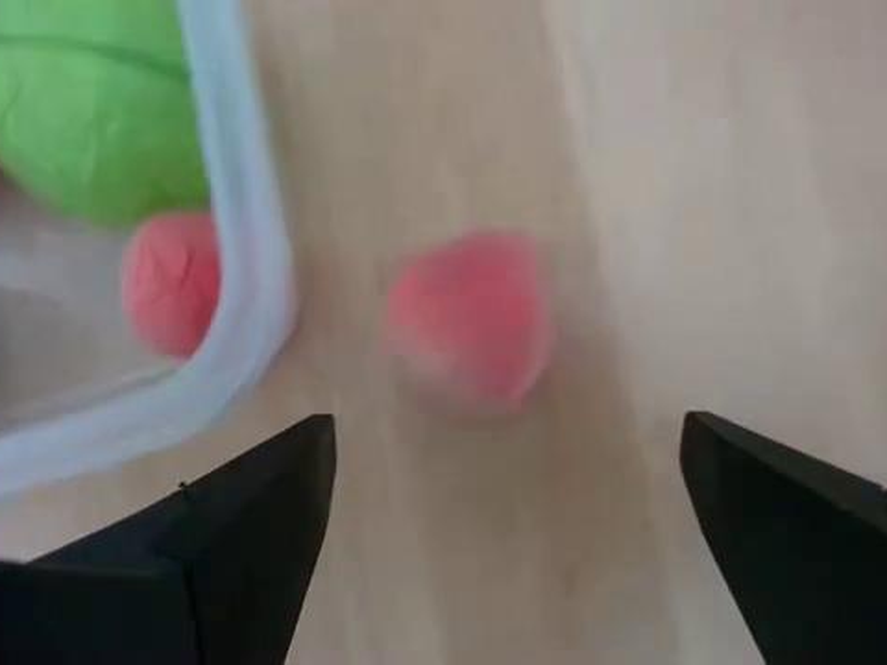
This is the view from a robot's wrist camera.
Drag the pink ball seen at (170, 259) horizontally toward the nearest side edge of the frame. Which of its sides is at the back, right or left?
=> right
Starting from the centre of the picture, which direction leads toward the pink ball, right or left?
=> left
